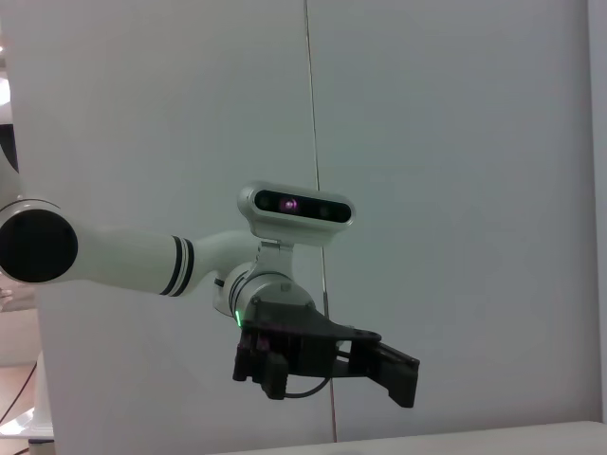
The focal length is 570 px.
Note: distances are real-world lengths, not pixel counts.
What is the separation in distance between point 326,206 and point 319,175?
248 mm

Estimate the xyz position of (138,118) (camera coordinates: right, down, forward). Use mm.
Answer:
(-200, -129, 674)

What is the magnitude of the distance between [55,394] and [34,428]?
106.7 cm

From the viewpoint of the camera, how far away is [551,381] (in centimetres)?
75.1

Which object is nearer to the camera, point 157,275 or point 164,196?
point 157,275

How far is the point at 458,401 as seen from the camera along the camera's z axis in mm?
745

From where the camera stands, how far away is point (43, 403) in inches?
64.11

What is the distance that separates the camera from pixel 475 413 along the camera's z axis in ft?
2.458

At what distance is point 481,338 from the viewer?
2.419 ft

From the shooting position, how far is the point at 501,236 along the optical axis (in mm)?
722

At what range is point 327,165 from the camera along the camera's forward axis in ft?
2.273

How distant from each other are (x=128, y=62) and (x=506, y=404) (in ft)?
2.071

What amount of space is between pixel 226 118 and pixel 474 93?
0.299m

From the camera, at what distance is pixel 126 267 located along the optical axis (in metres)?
0.460

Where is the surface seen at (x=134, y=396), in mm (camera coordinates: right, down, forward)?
(-216, 206, 710)

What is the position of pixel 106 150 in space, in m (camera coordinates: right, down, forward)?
(-0.238, -0.092, 0.676)

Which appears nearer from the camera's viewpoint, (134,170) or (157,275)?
(157,275)

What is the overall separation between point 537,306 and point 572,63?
0.993ft

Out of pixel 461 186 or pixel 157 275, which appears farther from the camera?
pixel 461 186

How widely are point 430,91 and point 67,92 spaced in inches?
16.66

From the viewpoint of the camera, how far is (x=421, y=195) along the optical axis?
0.708m
